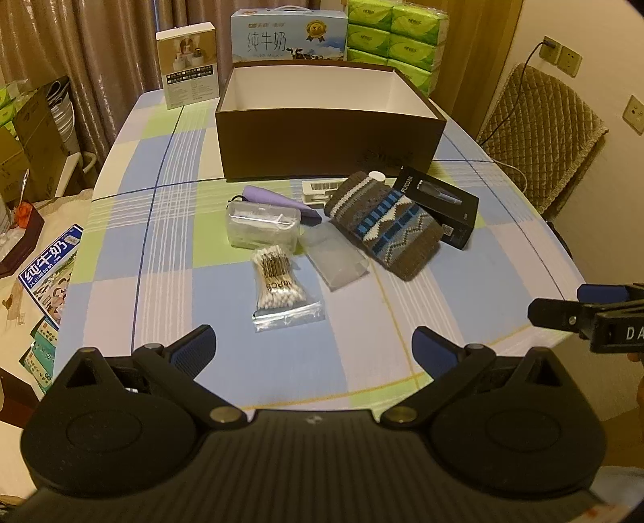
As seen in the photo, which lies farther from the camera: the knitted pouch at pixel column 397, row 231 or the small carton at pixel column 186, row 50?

the small carton

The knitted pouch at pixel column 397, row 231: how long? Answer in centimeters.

about 14.5 cm

